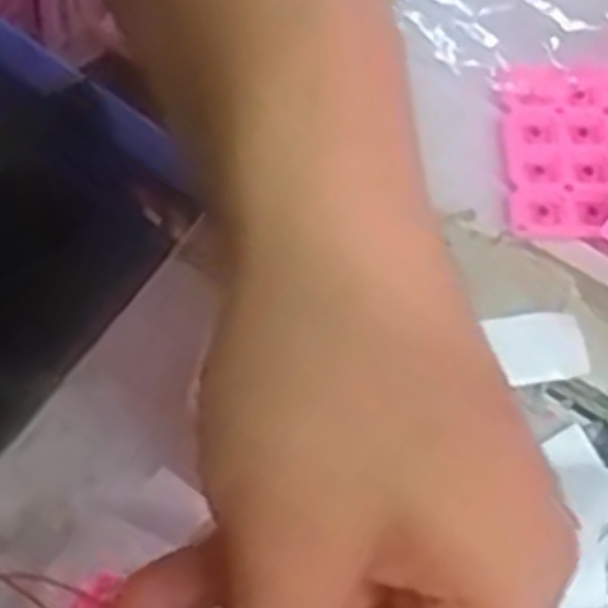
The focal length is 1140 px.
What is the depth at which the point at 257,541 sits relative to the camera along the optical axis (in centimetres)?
20.0

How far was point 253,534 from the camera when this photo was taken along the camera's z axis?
0.200 meters

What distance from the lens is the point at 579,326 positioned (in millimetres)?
327

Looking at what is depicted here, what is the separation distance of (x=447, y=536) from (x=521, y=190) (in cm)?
16.0

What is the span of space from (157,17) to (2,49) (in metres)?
0.451

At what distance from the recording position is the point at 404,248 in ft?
0.680

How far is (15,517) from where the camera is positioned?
1.044ft

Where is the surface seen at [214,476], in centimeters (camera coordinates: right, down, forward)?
(-1.6, 3.1, 20.4)

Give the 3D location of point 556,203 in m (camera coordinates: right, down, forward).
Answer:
(0.075, -0.030, 0.335)

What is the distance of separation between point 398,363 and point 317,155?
42mm

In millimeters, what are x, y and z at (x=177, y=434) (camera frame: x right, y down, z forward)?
(-36, 37, 331)

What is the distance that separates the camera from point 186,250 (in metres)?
0.350

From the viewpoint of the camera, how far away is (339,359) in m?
0.201

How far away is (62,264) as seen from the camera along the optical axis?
43.4cm

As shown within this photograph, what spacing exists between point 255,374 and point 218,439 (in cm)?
1.4

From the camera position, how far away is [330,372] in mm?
201

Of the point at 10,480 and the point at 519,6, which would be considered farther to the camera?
the point at 519,6

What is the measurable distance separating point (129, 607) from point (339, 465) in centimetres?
6.9

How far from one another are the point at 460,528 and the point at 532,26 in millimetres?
205
